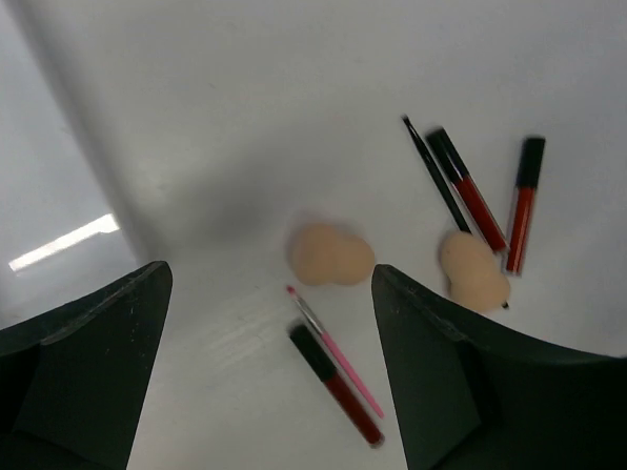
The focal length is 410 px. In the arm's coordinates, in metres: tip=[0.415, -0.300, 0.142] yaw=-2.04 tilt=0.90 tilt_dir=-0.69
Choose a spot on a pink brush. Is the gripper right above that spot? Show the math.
Pink brush: at (330, 344)
Going straight down, the gripper lands at: (231, 249)
Offset right in the picture ≈ 0.066 m
Offset up in the picture ≈ -0.065 m
Picture right, in the arm's axes = (cos(yaw), sin(yaw)) = (cos(-2.04), sin(-2.04)) = (-0.452, -0.892)
Picture up, in the arm's axes = (-sin(yaw), cos(yaw)) = (0.892, -0.452)
Move = offset right × picture right + offset up × picture up = 0.066 × (-0.452, -0.892) + (-0.065) × (0.892, -0.452) = (-0.088, -0.029) m
Target = tip + move = (0.415, -0.300) + (-0.088, -0.029) = (0.327, -0.329) m
Length of the move = √((-0.088)² + (-0.029)²) = 0.093 m
Lined up (within 0.02 m)? 0.093 ≥ 0.02, so no
